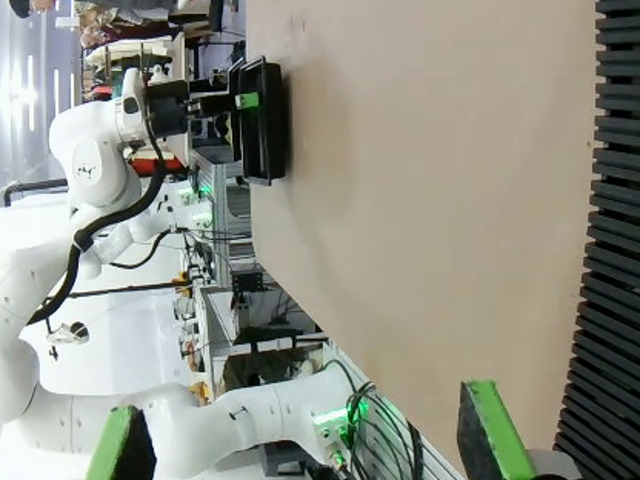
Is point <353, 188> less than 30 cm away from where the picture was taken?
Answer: No
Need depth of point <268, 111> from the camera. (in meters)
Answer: About 0.806 m
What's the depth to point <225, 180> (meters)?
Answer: About 2.575 m
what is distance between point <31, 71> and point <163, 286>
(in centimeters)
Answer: About 438.3 cm
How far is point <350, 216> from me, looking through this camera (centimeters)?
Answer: About 61.4 cm
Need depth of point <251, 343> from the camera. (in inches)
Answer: About 111.8 in
